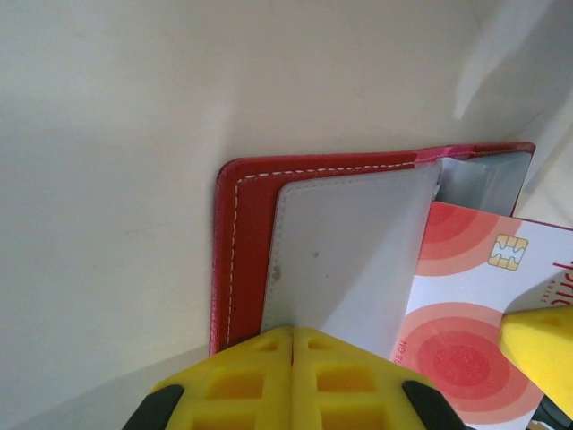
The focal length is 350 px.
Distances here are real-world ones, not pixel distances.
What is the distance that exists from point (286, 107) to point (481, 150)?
0.09m

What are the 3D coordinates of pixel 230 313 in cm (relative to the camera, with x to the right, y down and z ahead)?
(-1.3, 2.2, 7.8)

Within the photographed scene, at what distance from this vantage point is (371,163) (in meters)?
0.09

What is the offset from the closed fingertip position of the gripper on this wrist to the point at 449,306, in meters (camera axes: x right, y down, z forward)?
(0.057, -0.002, 0.033)

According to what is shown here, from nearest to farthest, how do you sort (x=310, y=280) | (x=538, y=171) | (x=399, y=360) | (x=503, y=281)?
(x=310, y=280) < (x=503, y=281) < (x=399, y=360) < (x=538, y=171)

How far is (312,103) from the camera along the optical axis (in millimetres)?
74

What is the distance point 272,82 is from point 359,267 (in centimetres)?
5.9

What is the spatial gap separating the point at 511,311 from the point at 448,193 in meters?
0.04

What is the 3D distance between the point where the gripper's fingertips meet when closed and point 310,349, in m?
0.02

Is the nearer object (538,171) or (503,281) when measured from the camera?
(503,281)

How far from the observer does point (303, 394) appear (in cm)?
6.0

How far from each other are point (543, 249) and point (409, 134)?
55 mm

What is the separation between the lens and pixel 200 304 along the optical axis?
2.98 inches

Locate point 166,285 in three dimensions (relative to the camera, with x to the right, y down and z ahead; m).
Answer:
(-0.024, 0.014, 0.069)

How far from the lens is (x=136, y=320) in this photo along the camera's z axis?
0.07m

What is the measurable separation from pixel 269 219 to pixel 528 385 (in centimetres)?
11.5

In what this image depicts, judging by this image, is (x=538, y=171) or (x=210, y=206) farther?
(x=538, y=171)

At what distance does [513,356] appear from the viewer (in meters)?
0.12

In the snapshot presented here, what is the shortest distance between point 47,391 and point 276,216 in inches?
2.06

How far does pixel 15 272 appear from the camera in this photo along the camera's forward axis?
51 mm

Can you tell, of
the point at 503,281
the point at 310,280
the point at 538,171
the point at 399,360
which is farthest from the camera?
the point at 538,171

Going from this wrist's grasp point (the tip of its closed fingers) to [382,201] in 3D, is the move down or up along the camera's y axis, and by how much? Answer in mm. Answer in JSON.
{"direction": "up", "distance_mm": 39}

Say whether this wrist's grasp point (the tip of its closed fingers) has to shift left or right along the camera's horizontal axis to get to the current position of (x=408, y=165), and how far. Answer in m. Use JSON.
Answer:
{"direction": "right", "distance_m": 0.033}

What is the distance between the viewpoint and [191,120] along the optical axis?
0.06 m

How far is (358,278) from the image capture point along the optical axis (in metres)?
0.10

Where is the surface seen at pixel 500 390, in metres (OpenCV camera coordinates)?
(0.076, 0.063, 0.124)

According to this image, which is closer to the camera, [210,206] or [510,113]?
[210,206]
